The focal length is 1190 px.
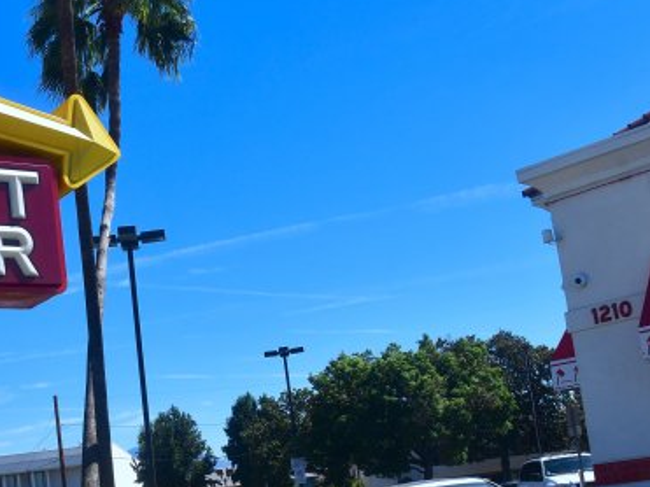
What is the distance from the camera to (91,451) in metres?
22.0

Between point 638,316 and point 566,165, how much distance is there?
2.59m

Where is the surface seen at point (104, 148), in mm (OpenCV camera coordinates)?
(-2632, -1144, 14055)

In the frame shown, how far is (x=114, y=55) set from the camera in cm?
2495

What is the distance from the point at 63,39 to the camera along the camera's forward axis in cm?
2225

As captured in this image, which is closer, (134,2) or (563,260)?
(563,260)

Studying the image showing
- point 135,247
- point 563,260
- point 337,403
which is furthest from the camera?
point 337,403

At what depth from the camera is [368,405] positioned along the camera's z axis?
56449 millimetres

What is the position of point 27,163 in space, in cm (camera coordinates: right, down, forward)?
(-339, -91, 1331)

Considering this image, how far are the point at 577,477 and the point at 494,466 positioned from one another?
39.1 m

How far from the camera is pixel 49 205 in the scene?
13338 mm

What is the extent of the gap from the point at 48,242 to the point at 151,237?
17205 mm

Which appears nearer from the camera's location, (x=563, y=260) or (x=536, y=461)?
(x=563, y=260)

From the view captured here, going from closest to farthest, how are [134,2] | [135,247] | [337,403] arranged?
[134,2]
[135,247]
[337,403]

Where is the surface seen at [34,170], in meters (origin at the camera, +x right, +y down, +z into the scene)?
(-3.31, -0.83, 13.33)

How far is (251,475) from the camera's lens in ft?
252

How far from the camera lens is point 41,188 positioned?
13.3 m

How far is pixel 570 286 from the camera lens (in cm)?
1945

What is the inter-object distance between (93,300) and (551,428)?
51.7 meters

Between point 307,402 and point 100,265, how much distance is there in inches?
1676

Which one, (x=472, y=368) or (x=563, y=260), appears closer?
(x=563, y=260)

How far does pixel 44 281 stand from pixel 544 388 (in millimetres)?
61438

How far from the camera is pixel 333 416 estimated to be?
187ft
